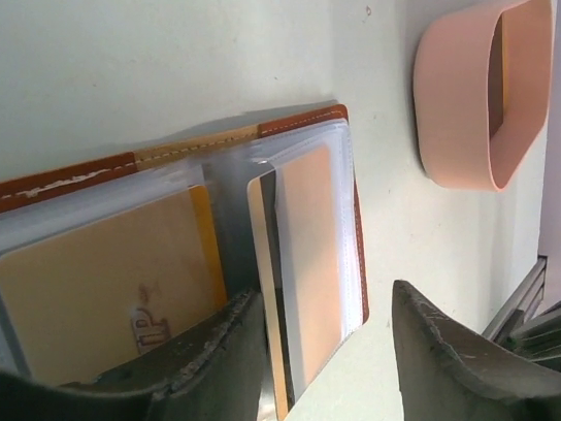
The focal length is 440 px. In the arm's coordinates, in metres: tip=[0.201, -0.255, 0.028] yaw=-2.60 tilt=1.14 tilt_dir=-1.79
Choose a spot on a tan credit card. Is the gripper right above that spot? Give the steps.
Tan credit card: at (107, 287)
Spot straight below the gripper: (300, 284)
Gap right in the picture: about -0.069 m
Gap up in the picture: about 0.016 m
Picture right, in the arm's axes = (cos(yaw), sin(yaw)) = (cos(-2.60), sin(-2.60)) = (-0.857, -0.516)
Picture up, in the arm's axes = (-sin(yaw), cos(yaw)) = (0.516, -0.857)
Move = gap right * picture right + gap up * picture up = -0.069 * (-0.857, -0.516) + 0.016 * (0.516, -0.857) = (0.067, 0.022) m
Goal = tip + move = (0.201, -0.255) + (0.067, 0.022) = (0.268, -0.233) m
Distance to move = sqrt(0.067^2 + 0.022^2) = 0.071 m
Lined up (within 0.02 m)? 0.071 >= 0.02, so no
